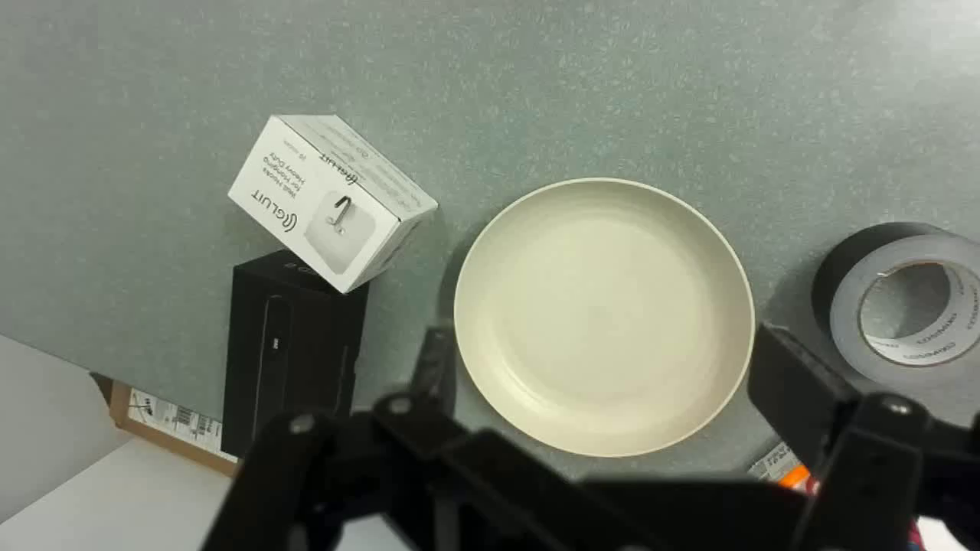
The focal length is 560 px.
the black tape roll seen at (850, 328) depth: 41.5 cm.
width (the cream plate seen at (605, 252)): 25.3 cm.
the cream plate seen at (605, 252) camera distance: 49.3 cm.
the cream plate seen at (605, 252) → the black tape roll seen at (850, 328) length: 19.2 cm.
